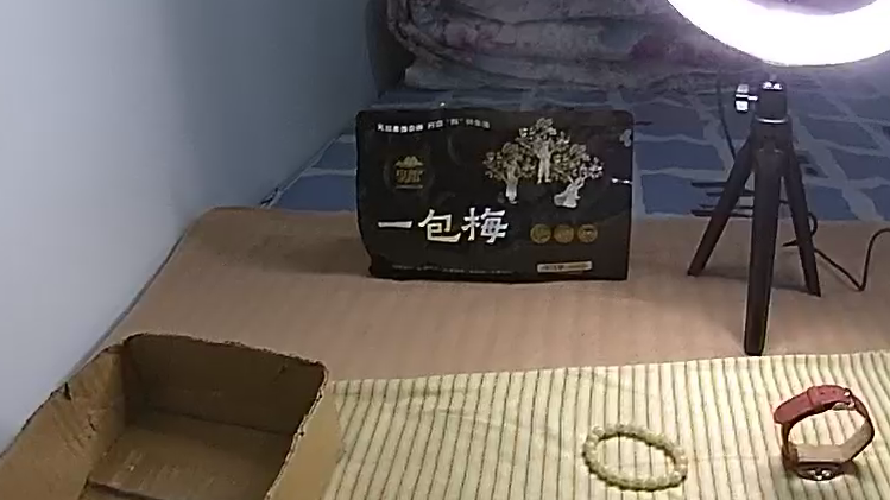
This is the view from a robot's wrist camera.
Gust hitting the cardboard box @ (x=165, y=426) on its centre-facing side: would it move right or left in the photo? left
Relative to the cardboard box @ (x=165, y=426), is the camera's pointing error a rightward one? yes
